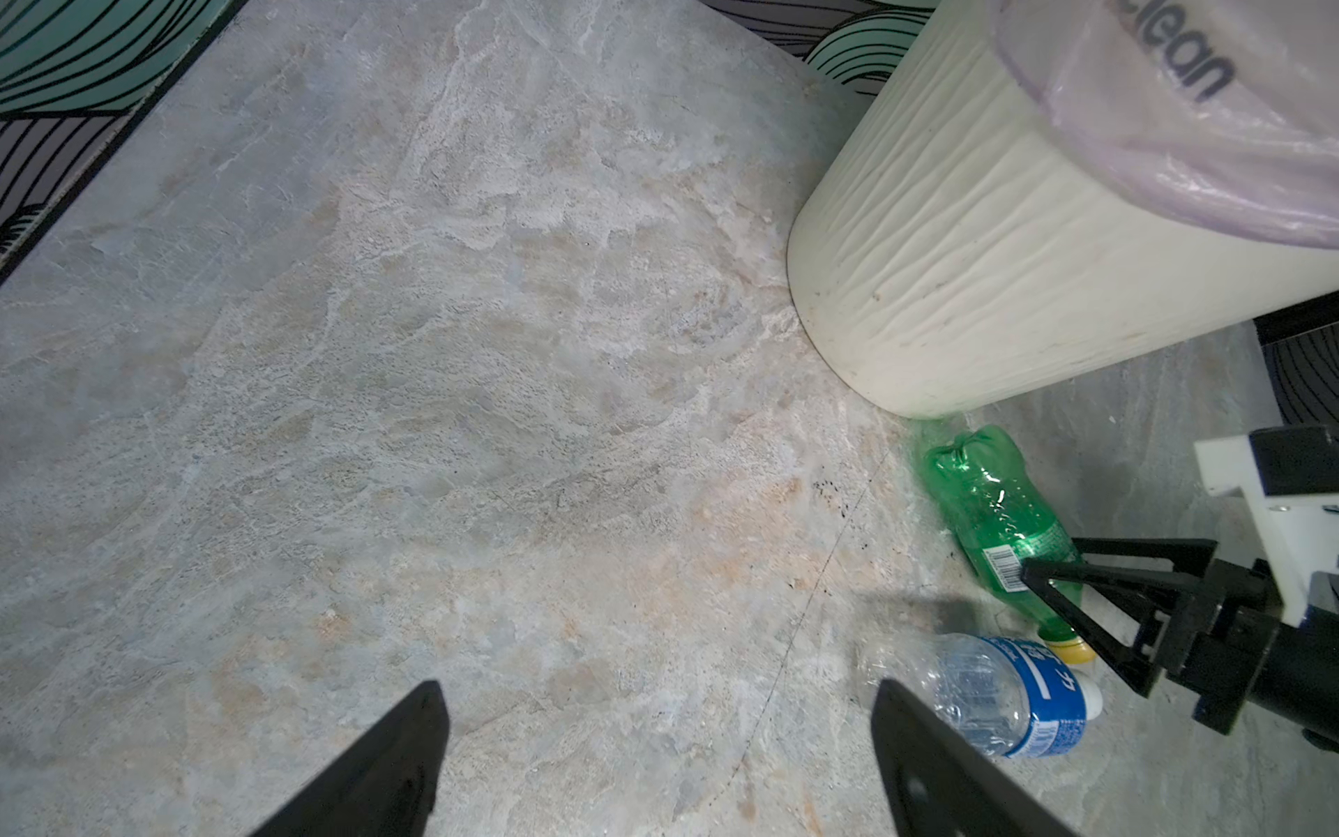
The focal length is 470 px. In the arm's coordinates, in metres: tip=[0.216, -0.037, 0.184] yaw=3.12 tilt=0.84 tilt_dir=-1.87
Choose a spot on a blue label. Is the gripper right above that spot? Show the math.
Blue label: at (1052, 701)
Spot straight below the gripper: (556, 641)
Gap right in the picture ≈ 0.292 m
Gap up in the picture ≈ -0.036 m
Picture right, in the arm's axes = (cos(yaw), sin(yaw)) = (cos(3.12), sin(3.12)) = (-1.000, 0.022)
Picture up, in the arm's axes = (-sin(yaw), cos(yaw)) = (-0.022, -1.000)
Move = gap right * picture right + gap up * picture up = 0.292 * (-1.000, 0.022) + (-0.036) * (-0.022, -1.000) = (-0.291, 0.042) m
New position = tip + move = (0.216, -0.037) + (-0.291, 0.042) = (-0.075, 0.005) m
Length of the move = sqrt((-0.291)^2 + 0.042^2) = 0.294 m
Lined up (within 0.02 m)? 0.294 >= 0.02, so no
